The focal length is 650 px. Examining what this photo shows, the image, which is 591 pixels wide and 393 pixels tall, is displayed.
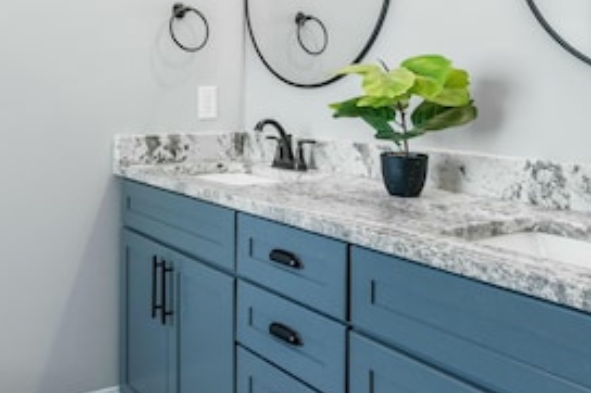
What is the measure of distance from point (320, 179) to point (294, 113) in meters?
0.34

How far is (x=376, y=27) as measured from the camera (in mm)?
2040

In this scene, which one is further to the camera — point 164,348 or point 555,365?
point 164,348

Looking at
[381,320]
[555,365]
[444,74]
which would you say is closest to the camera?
[555,365]

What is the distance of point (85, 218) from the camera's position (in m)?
2.19

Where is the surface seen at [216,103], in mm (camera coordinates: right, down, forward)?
(-309, -360, 2468)

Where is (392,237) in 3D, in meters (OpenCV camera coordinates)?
(0.17, 0.07, 1.32)

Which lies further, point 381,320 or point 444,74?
point 444,74

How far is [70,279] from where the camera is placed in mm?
2185

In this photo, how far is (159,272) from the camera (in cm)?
205

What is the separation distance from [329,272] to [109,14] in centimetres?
124

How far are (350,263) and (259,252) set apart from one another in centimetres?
31

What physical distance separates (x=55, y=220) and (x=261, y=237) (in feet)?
2.84

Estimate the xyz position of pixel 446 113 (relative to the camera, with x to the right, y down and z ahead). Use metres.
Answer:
(0.37, -0.22, 1.76)

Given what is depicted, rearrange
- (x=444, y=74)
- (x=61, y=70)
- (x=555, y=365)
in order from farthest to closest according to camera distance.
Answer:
(x=61, y=70)
(x=444, y=74)
(x=555, y=365)

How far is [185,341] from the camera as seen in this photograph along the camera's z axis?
1.96m

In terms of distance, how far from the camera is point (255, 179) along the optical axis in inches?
87.9

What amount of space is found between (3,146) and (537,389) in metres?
1.59

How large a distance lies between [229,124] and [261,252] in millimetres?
991

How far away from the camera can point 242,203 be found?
167 cm

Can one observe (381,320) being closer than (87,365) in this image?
Yes

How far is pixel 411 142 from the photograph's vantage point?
1.98 meters

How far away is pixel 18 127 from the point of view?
77.9 inches
